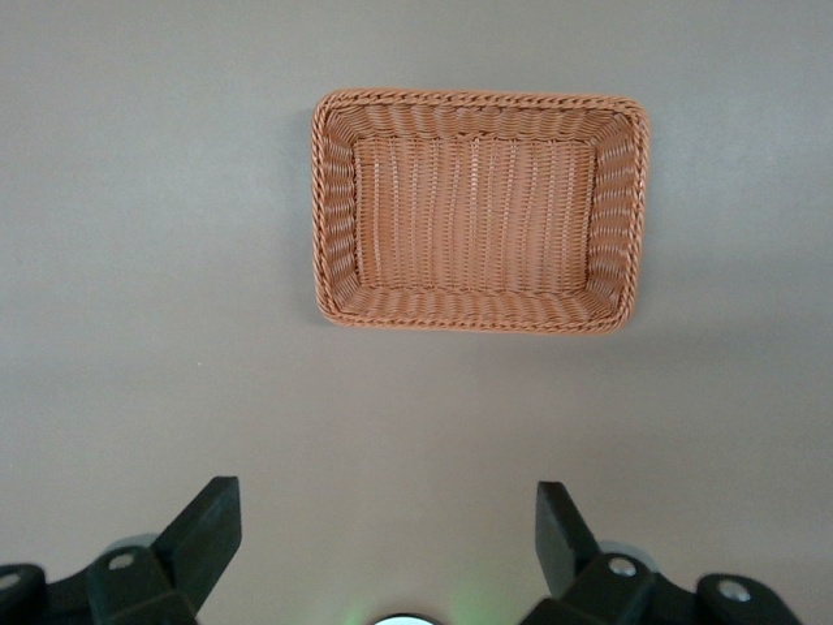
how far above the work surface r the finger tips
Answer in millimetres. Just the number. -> 458
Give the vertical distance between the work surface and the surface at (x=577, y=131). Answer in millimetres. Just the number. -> 22
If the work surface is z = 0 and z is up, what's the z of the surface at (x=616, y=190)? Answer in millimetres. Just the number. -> 42
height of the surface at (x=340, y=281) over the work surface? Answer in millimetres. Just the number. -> 31
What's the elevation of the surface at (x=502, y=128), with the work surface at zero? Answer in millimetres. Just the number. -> 24
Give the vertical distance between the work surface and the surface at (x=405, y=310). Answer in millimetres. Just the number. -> 44
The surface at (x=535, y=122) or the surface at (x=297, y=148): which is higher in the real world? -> surface at (x=535, y=122)
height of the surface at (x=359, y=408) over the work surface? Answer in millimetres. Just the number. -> 0
